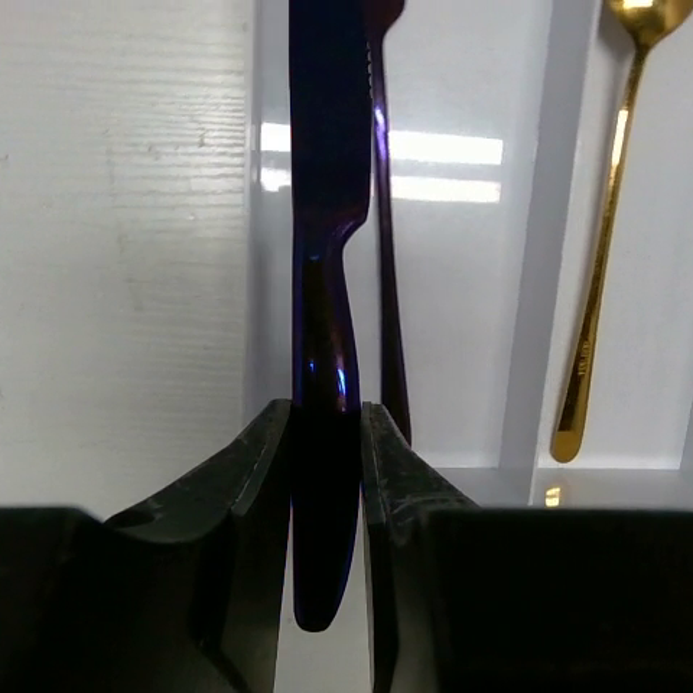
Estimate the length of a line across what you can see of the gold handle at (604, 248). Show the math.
Physical size: about 15.3 cm
Endpoints: (562, 461), (645, 49)
Size in the image = sqrt((645 - 562)^2 + (461 - 49)^2) = 420 px
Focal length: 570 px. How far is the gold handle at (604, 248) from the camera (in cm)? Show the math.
Depth = focal length * physical size / size in the image = 570 * 15.3 / 420 = 20.8 cm
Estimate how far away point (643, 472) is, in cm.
23.7
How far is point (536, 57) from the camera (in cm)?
19.6
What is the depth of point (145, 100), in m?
0.192
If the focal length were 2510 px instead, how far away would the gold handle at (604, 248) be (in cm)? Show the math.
Depth = focal length * physical size / size in the image = 2510 * 15.3 / 420 = 91.4 cm
